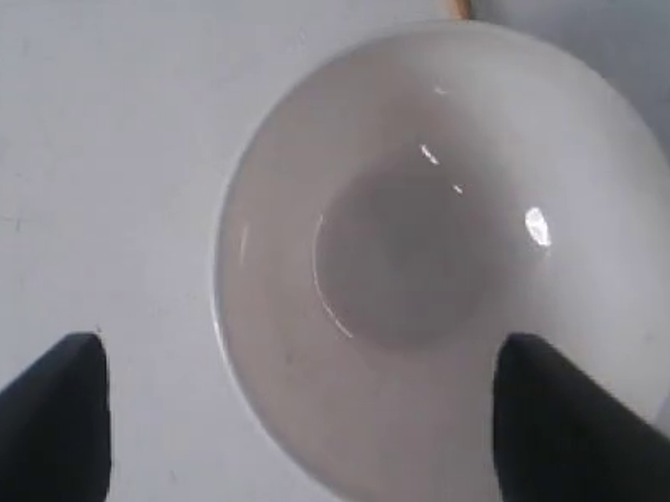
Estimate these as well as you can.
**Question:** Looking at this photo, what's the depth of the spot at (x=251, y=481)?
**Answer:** 231 millimetres.

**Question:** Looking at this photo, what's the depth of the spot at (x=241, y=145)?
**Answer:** 231 millimetres.

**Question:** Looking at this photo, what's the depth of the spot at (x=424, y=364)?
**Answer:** 240 millimetres.

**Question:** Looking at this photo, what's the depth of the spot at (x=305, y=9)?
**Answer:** 236 millimetres.

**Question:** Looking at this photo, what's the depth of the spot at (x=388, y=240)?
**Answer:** 240 millimetres.

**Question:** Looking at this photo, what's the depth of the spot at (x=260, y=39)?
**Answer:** 233 millimetres.

